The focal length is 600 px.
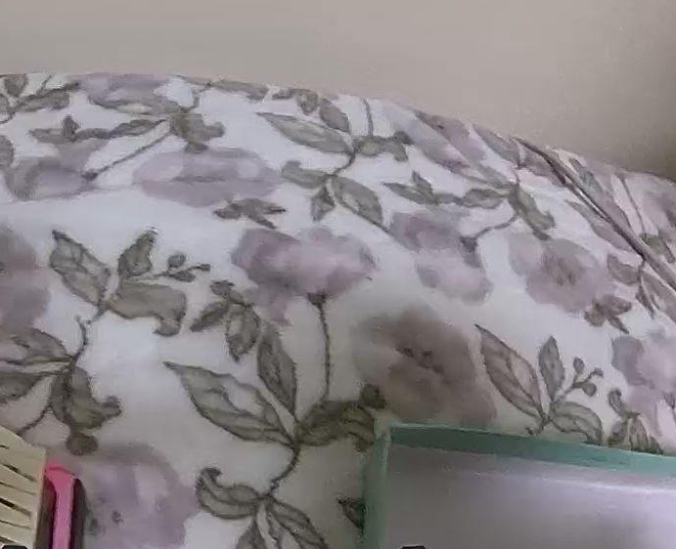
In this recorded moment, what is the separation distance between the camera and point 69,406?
0.747 feet

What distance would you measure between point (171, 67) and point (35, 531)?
32.4 centimetres

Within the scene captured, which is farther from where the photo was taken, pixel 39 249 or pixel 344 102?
pixel 344 102

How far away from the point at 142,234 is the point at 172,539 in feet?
0.496

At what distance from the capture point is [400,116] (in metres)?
0.402

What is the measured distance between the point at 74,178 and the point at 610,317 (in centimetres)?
31.7

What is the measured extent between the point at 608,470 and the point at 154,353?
217 mm

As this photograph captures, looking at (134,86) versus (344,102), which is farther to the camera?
(344,102)

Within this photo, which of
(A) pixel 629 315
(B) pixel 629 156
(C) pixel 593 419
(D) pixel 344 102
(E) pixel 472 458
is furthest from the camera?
(B) pixel 629 156

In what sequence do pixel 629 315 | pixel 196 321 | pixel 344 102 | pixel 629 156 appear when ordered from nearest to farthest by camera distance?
1. pixel 196 321
2. pixel 629 315
3. pixel 344 102
4. pixel 629 156

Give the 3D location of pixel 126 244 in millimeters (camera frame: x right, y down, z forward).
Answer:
(-102, -17, 283)

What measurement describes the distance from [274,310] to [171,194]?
8.8 centimetres

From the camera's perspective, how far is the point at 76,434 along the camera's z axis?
22.1 cm

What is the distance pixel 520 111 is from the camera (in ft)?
1.439

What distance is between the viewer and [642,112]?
43.9cm

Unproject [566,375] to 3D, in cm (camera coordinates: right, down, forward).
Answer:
(12.3, 4.7, 30.1)

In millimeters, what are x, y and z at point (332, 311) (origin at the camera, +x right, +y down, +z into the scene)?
(-3, 17, 284)

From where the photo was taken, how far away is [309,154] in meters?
0.358

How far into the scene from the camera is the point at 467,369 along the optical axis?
286 mm

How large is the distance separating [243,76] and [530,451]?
30.5cm

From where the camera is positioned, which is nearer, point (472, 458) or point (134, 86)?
point (472, 458)

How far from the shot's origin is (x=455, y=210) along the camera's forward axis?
35.5cm

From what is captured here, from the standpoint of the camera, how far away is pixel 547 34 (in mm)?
394
